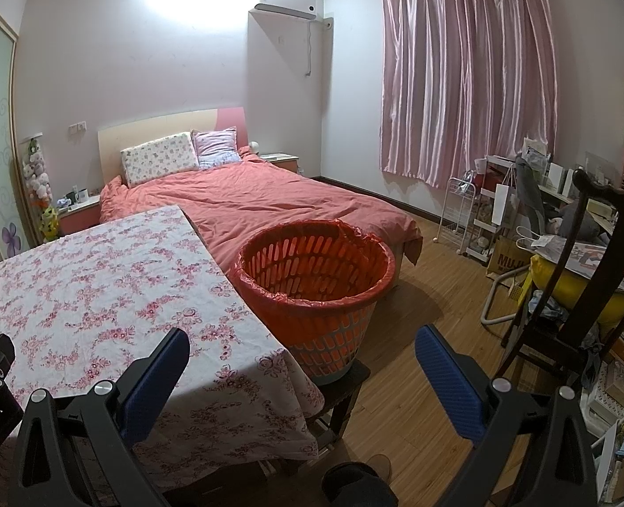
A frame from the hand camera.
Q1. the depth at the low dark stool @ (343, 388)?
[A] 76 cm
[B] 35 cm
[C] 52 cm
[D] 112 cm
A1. C

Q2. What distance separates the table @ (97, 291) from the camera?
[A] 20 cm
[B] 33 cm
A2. B

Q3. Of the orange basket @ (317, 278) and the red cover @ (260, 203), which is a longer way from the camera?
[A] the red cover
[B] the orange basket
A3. A

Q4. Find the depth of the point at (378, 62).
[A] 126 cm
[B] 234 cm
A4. B

